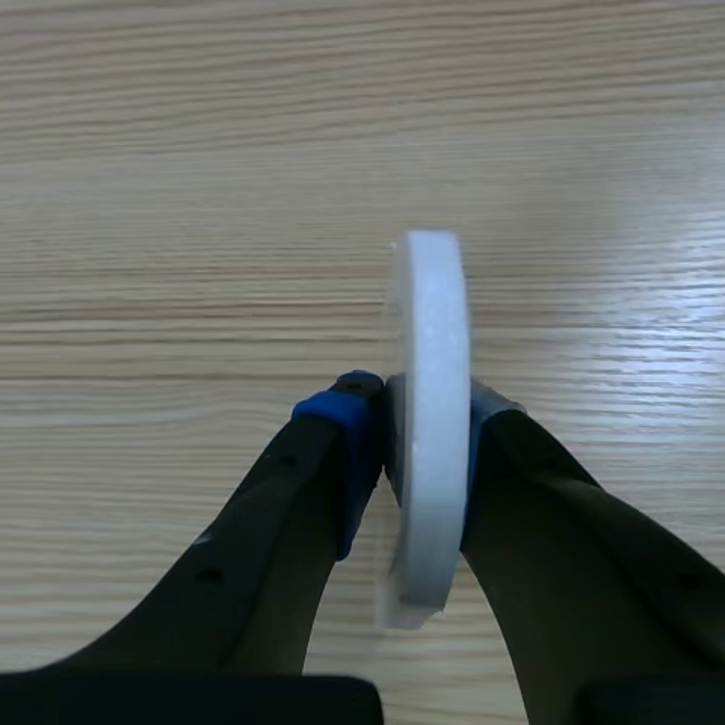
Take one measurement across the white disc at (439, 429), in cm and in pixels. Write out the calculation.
Physical size ~ 1.2 cm
Edge pixels: (404, 428), (469, 431)
Size in pixels = sqrt((469 - 404)**2 + (431 - 428)**2) = 65 px
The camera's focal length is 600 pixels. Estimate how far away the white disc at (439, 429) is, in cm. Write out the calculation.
Depth = focal length * physical size / size in pixels = 600 * 1.2 / 65 = 11.1 cm
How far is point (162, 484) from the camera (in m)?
0.187
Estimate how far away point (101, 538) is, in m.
0.185
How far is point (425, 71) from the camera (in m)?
0.219
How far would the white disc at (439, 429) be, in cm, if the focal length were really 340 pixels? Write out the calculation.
Depth = focal length * physical size / size in pixels = 340 * 1.2 / 65 = 6.3 cm
